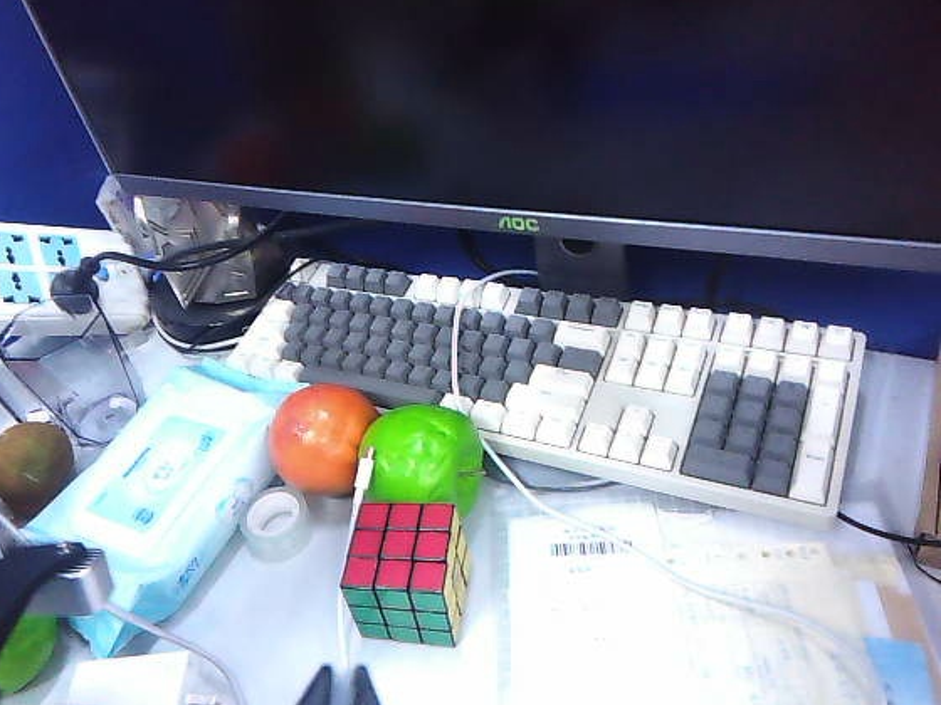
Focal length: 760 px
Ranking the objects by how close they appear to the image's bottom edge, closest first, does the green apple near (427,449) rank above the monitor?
yes
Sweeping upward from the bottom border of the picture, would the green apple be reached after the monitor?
no
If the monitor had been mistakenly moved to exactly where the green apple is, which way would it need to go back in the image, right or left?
right
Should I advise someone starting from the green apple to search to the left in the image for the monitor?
no
